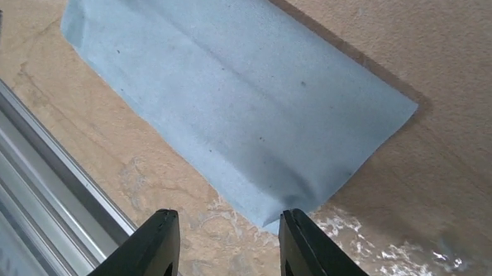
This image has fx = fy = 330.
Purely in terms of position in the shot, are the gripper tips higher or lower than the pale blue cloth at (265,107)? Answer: lower
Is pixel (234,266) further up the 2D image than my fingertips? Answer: no
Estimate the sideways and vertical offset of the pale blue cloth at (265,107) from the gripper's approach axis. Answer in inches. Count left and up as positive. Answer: -0.5, 1.0
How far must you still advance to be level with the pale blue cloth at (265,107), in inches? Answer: 1.1
